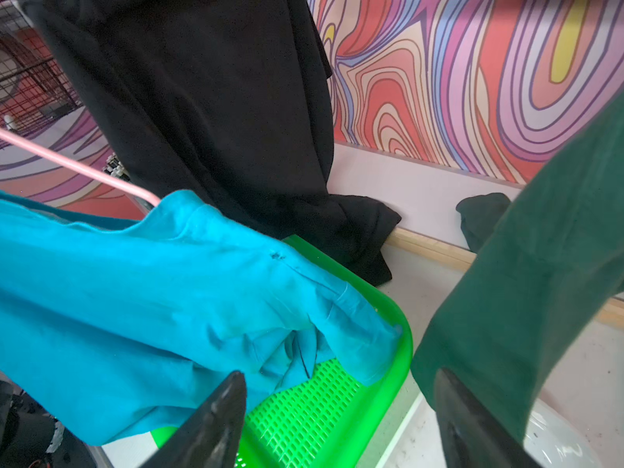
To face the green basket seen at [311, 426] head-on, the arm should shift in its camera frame down.
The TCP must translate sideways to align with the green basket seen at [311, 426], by 4 centimetres left.
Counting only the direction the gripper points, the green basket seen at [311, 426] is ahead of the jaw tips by 12 centimetres.
